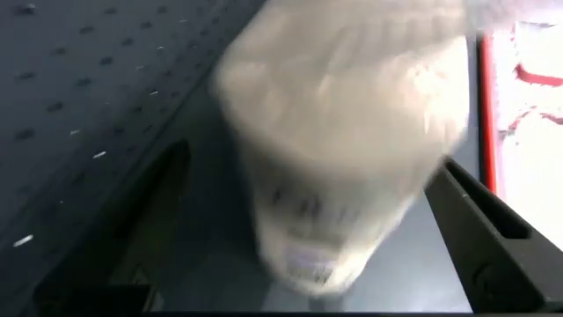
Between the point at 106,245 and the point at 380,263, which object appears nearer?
the point at 106,245

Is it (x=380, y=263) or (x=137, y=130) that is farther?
(x=137, y=130)

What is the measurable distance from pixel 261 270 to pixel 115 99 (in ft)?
0.609

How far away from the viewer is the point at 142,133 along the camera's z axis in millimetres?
273

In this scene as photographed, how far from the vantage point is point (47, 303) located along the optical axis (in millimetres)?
62

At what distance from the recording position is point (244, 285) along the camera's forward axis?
203mm

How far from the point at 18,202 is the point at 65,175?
33 millimetres

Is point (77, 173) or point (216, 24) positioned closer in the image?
point (77, 173)

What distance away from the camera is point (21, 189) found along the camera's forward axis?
194 millimetres

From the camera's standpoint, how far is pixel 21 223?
0.649 ft

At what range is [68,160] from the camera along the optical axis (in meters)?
0.218

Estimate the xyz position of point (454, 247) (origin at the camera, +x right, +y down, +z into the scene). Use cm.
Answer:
(5.8, 2.8, 9.6)

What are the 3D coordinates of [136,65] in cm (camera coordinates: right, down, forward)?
(-12.8, -8.6, 25.4)

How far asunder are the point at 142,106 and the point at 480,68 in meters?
0.333

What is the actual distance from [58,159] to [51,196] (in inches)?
1.09

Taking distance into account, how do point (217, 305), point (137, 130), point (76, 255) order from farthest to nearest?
point (137, 130) → point (217, 305) → point (76, 255)

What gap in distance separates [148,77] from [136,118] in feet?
0.131

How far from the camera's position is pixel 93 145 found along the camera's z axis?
0.234 metres

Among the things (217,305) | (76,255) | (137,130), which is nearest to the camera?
(76,255)

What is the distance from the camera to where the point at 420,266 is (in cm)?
19.8

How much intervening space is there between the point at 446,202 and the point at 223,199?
179 mm

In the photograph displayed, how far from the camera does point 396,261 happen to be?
0.660 feet

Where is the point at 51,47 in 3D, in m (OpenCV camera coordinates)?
(-0.154, -0.077, 0.193)
